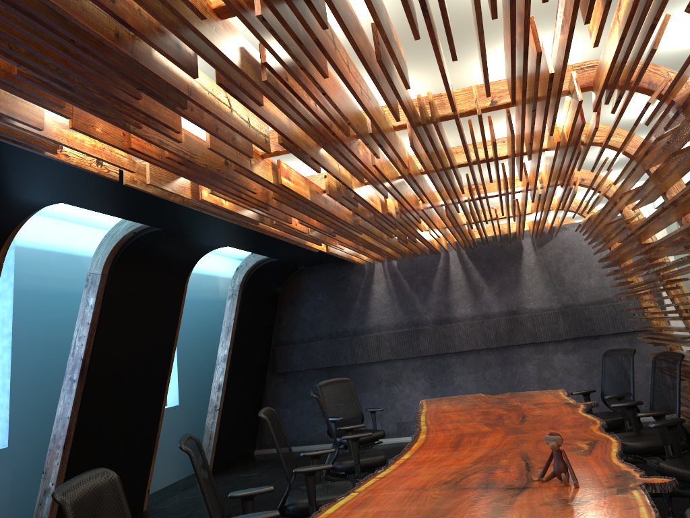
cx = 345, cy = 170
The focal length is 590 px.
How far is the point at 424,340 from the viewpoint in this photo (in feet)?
32.5

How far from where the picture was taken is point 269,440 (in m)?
10.2

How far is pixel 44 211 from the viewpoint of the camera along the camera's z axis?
697 cm

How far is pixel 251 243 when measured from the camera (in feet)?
25.3

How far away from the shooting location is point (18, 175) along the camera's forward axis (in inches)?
162

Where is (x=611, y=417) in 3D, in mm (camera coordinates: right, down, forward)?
(2792, 2584, 6191)

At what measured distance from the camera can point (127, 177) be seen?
4214 millimetres

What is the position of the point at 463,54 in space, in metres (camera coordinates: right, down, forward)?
(0.87, -0.85, 4.34)

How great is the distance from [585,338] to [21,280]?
315 inches

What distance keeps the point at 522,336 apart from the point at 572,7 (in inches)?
313

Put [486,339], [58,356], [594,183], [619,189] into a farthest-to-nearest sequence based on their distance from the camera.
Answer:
[486,339]
[58,356]
[594,183]
[619,189]

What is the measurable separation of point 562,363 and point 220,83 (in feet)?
27.4

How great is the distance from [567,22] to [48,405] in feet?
22.3

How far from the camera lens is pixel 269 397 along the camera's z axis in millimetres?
10399

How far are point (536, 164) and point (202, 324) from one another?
23.6 ft

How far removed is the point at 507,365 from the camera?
949 centimetres

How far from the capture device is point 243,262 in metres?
9.36

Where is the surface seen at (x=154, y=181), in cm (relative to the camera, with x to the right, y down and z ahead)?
(-138, 8, 429)

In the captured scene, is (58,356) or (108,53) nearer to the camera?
(108,53)

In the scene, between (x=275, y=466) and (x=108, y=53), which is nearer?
(x=108, y=53)

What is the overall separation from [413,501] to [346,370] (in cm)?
727

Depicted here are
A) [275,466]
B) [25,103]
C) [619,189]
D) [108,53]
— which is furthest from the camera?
[275,466]

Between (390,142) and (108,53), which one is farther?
(390,142)
